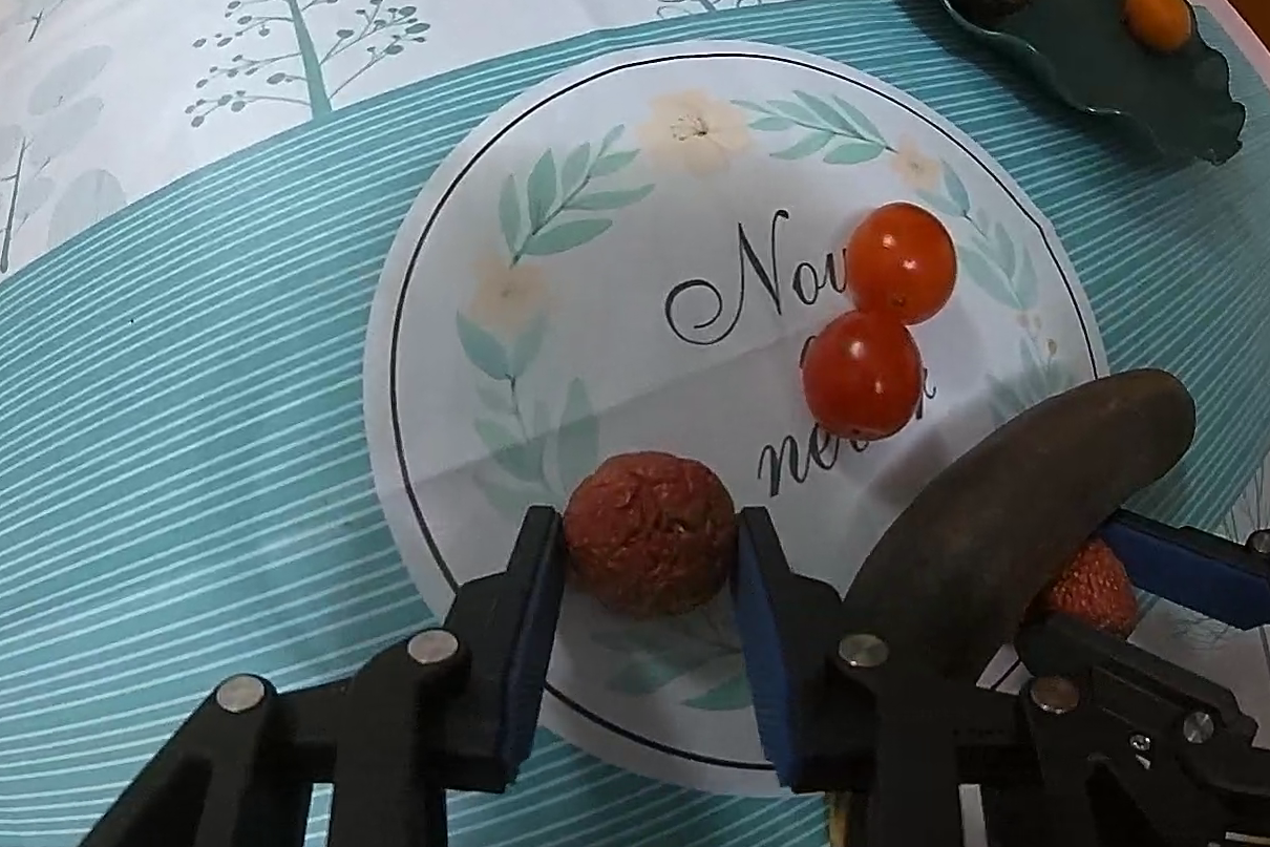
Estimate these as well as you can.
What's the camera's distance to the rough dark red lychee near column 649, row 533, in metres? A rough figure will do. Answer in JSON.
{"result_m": 0.11}
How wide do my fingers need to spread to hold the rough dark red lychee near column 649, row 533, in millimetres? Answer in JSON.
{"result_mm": 30}
